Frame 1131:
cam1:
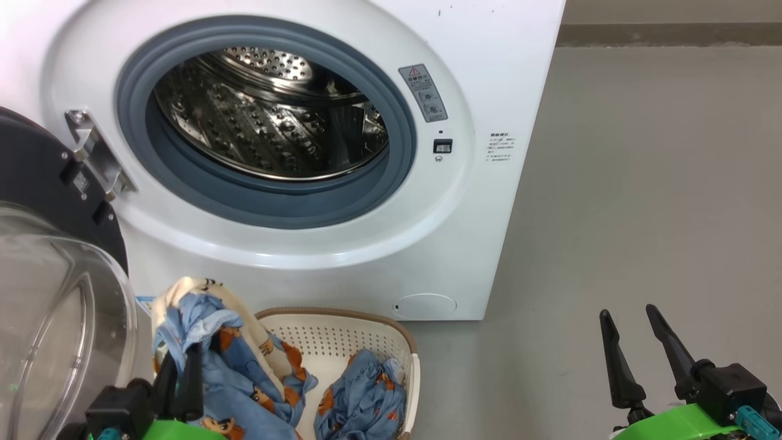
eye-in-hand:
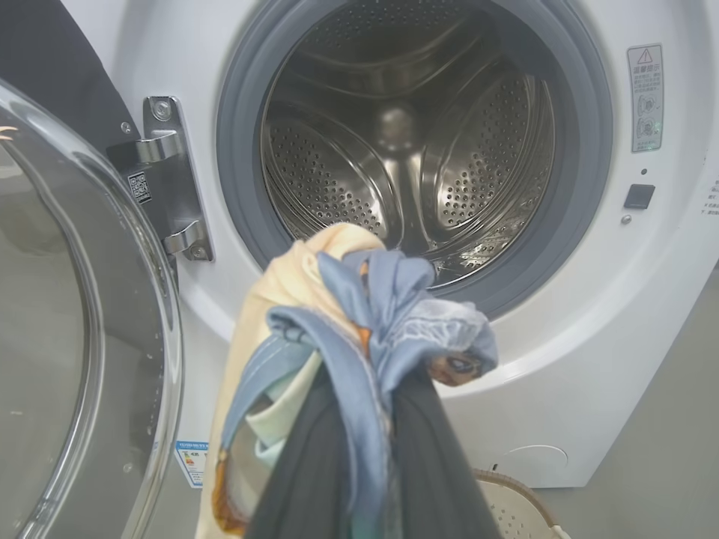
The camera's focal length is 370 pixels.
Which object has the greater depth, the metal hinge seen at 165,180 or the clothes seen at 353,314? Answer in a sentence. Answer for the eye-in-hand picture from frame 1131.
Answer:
The metal hinge is further away.
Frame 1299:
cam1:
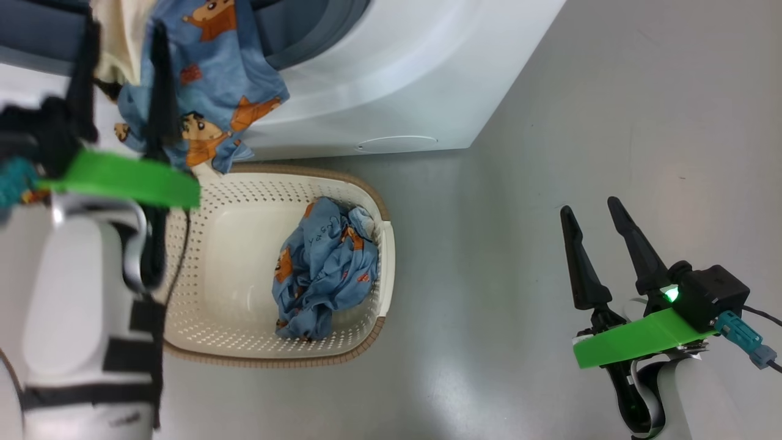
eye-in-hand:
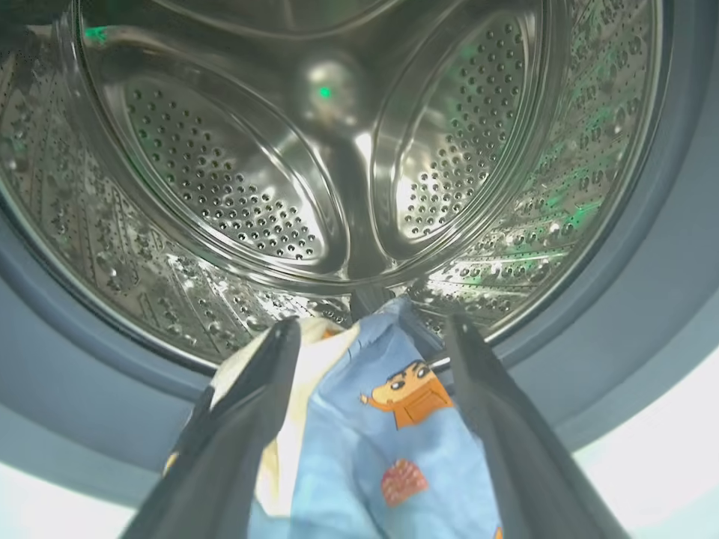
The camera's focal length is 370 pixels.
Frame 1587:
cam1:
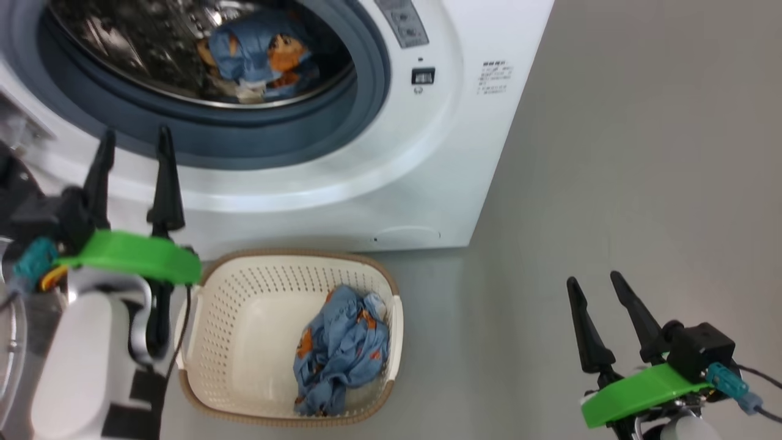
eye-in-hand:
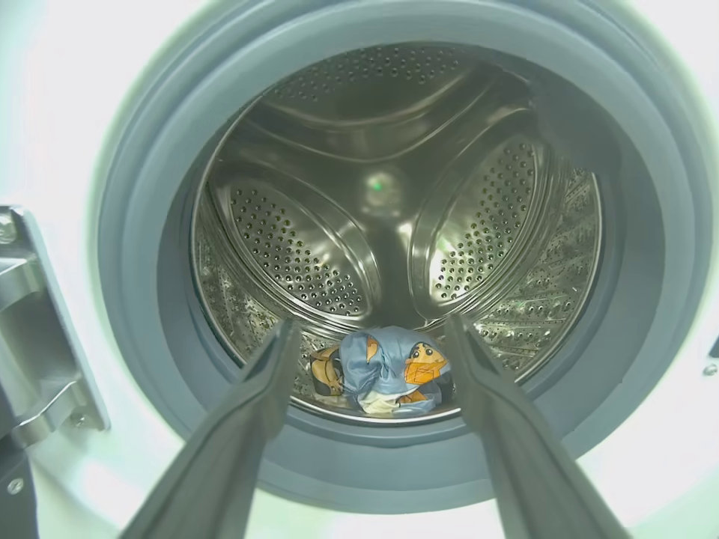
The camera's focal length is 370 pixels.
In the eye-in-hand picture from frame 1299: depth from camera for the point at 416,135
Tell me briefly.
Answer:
Roughly 38.7cm from the viewpoint.
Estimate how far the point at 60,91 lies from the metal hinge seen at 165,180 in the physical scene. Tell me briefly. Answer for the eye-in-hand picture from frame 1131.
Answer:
Roughly 9.9cm in a straight line.
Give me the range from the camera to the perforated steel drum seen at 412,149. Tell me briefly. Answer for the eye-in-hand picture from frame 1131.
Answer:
Looks like 58.7cm.
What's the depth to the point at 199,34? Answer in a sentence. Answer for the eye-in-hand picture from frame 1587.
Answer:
It's about 13.0cm away.
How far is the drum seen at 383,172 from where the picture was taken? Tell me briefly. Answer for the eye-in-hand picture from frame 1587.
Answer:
45.5cm from the camera.
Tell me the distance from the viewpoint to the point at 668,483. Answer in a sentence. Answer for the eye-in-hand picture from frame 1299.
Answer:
The depth is 17.9cm.
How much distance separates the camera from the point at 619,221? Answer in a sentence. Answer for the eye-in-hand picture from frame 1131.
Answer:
I'd estimate 31.5cm.
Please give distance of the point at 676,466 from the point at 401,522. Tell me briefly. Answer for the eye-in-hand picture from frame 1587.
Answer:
About 20.7cm.
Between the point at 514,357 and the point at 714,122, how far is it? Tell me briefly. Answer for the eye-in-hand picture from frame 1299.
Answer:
About 14.3cm, straight-line.
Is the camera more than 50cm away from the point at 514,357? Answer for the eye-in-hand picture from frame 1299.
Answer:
Nope.
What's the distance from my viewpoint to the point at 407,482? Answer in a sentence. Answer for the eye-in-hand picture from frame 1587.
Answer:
I'd estimate 27.3cm.
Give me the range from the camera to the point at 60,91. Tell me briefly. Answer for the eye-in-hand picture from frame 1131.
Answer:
Maybe 19.0cm.
